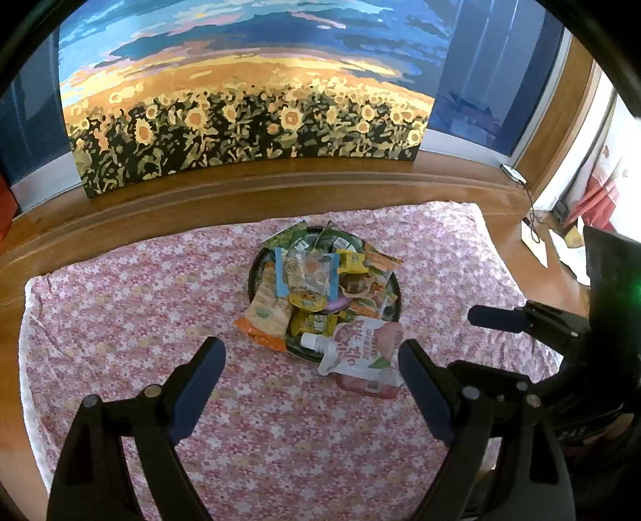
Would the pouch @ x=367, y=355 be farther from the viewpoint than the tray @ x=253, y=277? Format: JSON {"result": false}
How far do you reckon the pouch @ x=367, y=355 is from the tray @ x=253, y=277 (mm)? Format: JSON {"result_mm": 145}
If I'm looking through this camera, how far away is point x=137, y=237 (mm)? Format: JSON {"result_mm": 246}
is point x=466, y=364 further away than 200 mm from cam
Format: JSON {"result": false}
